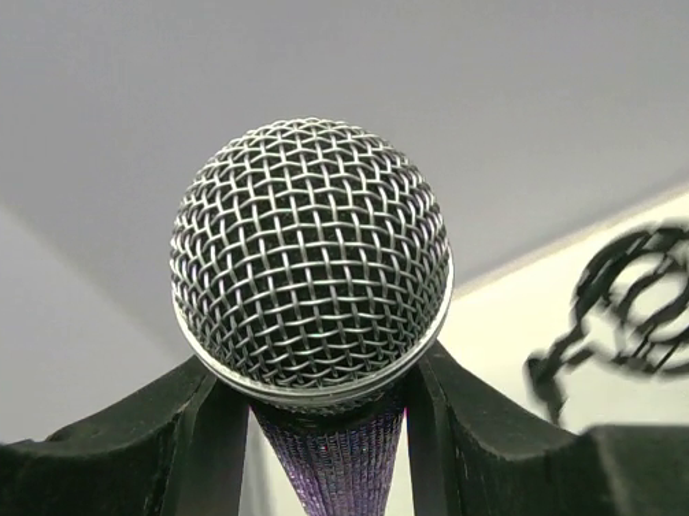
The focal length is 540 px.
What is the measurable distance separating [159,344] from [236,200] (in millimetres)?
713

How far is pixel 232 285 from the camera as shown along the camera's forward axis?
0.080m

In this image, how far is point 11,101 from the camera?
50.5 centimetres

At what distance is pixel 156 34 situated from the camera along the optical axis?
0.501 m

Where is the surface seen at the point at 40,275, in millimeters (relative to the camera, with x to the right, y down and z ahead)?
(-323, 19, 571)

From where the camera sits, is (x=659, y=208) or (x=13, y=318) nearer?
(x=13, y=318)

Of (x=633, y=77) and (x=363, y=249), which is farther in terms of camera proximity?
(x=633, y=77)

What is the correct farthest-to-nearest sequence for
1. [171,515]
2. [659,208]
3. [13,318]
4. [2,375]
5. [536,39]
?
[659,208]
[536,39]
[13,318]
[2,375]
[171,515]

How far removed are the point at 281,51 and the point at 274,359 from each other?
1.678 feet

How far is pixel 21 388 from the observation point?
47.2 centimetres

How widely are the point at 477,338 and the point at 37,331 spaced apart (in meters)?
0.532

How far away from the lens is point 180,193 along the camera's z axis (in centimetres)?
61.1

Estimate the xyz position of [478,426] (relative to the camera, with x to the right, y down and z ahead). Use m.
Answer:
(0.019, 0.024, 0.076)

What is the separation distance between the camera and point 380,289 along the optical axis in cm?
8.1

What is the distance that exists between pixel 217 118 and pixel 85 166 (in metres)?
0.146

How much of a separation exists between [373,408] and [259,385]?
0.026 meters

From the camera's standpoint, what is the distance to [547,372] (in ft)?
1.137

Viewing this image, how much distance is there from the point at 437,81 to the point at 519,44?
0.100m

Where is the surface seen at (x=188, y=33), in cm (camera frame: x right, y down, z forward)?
(-14.6, -21.1, 50.6)

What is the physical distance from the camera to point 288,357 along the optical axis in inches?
3.14

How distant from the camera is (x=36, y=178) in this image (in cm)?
55.7

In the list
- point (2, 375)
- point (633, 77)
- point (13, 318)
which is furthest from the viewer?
point (633, 77)

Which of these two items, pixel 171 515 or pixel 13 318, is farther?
pixel 13 318
